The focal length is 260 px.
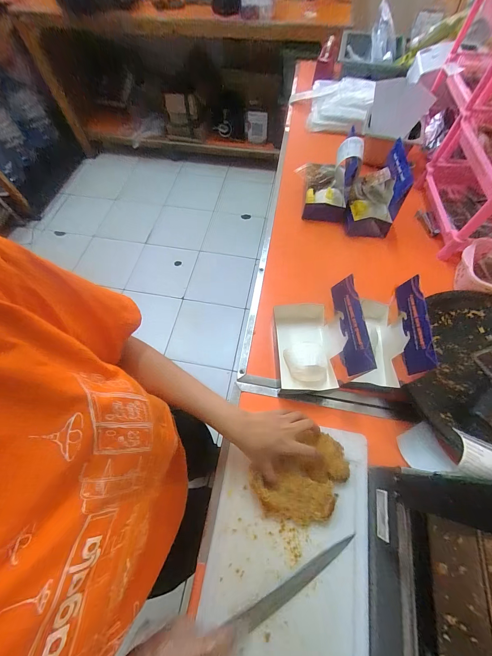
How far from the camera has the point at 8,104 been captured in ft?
5.422

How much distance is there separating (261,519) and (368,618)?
0.635 feet

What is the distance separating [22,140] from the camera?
5.877ft

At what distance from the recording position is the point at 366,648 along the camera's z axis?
0.365 meters

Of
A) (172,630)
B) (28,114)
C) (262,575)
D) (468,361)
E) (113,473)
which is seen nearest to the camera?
(113,473)

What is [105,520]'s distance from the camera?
19.9cm

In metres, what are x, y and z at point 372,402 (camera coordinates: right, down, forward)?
(0.257, 0.151, 0.526)

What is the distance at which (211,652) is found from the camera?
31.3 cm

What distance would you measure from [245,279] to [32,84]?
1838mm

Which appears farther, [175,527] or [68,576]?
[175,527]

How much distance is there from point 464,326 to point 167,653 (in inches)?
28.88

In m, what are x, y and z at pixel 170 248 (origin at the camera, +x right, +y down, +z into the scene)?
(-0.556, -0.588, 1.906)

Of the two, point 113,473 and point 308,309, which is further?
point 308,309

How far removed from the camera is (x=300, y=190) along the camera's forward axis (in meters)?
0.770

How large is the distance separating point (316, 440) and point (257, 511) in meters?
0.151

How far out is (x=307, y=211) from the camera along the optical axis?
73.7 cm

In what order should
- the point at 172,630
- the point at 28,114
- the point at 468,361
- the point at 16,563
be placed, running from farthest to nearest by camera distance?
the point at 28,114, the point at 468,361, the point at 172,630, the point at 16,563

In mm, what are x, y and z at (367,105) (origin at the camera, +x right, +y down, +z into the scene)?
(448, -823, 958)

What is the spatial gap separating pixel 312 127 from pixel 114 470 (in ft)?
3.960

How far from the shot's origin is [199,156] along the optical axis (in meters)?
2.158

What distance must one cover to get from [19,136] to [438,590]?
2764 millimetres

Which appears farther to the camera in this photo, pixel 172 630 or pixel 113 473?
pixel 172 630

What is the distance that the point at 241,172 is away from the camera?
236.8cm
